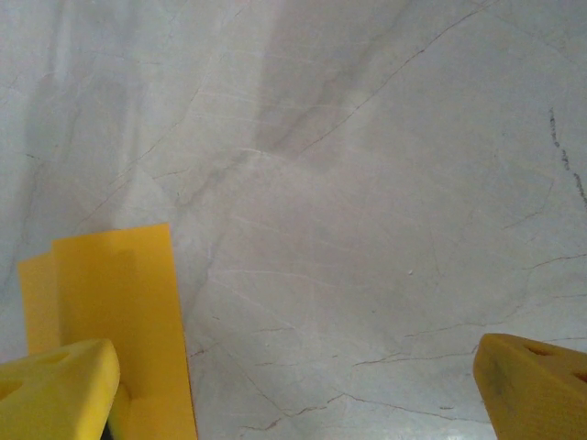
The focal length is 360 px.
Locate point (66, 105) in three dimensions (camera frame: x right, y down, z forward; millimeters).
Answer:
(-151, -78, 241)

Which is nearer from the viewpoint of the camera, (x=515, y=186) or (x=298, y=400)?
(x=515, y=186)

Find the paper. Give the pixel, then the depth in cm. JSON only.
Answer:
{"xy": [120, 303], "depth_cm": 22.9}

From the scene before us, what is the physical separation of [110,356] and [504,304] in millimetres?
130

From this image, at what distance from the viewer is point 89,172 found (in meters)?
0.23

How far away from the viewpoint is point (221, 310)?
19.2cm

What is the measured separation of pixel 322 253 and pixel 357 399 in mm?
67

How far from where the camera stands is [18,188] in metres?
0.28

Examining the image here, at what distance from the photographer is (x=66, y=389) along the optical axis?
75 mm

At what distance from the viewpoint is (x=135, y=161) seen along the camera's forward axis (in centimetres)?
21.4

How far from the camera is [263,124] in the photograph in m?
0.17

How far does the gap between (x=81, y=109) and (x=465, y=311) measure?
0.25 meters

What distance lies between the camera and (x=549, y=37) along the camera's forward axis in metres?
0.12

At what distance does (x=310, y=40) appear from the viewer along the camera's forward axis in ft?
0.51

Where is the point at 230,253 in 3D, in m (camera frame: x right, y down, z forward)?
(-0.030, 0.016, 0.185)

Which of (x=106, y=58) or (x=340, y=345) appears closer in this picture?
(x=340, y=345)

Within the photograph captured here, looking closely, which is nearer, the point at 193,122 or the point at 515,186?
the point at 515,186

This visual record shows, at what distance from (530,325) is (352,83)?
11.3 centimetres
